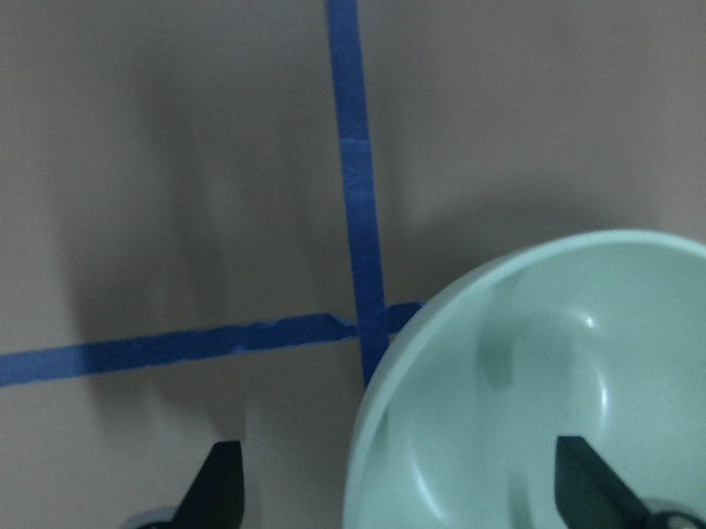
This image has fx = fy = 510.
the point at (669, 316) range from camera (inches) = 6.0
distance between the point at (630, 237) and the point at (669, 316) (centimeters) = 4.3
